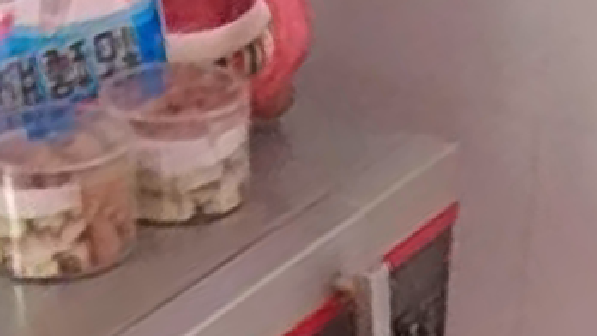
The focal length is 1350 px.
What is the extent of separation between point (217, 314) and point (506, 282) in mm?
415

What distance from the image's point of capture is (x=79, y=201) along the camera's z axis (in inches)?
24.25

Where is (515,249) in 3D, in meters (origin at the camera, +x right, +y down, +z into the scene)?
(0.158, 0.059, 0.977)

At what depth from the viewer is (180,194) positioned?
67.4 centimetres

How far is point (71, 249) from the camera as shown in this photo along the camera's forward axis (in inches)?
24.64

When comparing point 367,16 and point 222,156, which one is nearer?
point 222,156

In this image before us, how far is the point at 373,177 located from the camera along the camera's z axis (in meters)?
0.730

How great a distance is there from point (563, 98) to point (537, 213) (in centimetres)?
8.6

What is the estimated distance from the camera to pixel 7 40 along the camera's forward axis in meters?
0.668

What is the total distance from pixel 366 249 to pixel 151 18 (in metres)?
0.171

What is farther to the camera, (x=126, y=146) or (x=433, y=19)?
(x=433, y=19)

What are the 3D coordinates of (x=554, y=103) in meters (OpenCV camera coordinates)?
(0.181, -0.045, 0.946)

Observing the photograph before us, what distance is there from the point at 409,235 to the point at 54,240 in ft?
0.708

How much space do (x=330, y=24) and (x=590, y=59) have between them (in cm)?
19.5

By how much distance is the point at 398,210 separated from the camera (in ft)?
2.411

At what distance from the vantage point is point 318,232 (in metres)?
0.681

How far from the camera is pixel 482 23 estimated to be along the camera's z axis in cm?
95.7

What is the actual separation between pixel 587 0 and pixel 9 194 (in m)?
0.475

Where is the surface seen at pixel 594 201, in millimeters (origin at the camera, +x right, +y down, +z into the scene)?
(211, 24, 958)

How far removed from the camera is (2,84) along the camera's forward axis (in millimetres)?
667
